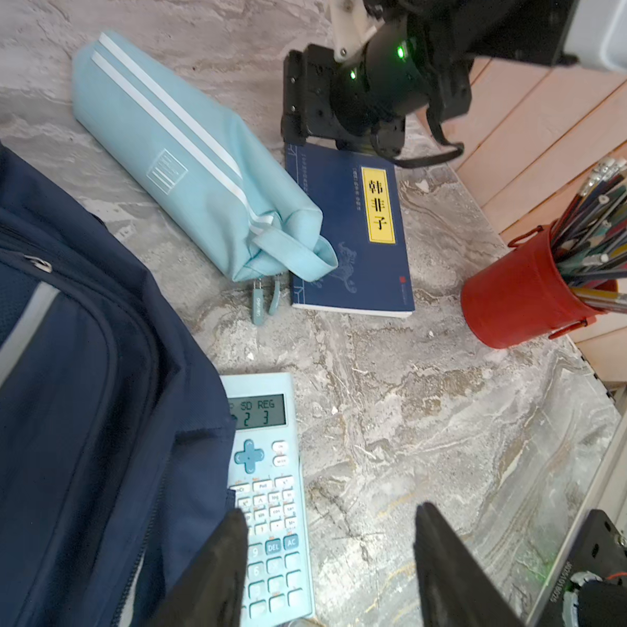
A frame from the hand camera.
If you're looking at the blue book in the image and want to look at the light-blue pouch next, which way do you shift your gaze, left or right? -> left
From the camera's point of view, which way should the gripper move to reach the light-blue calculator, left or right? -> left
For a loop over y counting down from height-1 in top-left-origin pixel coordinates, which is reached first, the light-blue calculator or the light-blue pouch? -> the light-blue calculator
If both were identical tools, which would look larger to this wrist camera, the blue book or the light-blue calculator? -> the light-blue calculator
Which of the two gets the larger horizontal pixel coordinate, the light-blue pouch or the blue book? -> the blue book
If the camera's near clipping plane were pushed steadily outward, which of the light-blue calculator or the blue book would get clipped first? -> the light-blue calculator
